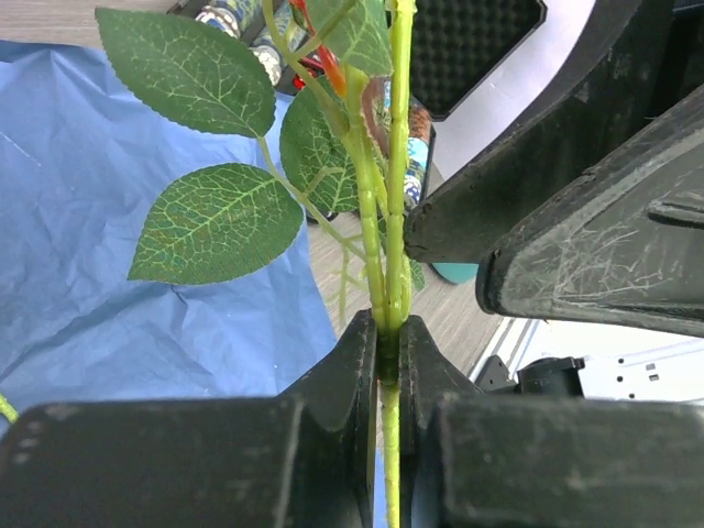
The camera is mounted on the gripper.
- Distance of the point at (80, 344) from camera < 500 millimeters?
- Yep.
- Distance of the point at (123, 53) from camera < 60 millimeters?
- Nope.
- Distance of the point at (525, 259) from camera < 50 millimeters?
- Nope.
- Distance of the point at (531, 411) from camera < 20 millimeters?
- Nope.
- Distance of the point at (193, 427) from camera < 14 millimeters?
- Nope.
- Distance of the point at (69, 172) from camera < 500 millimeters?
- Yep.
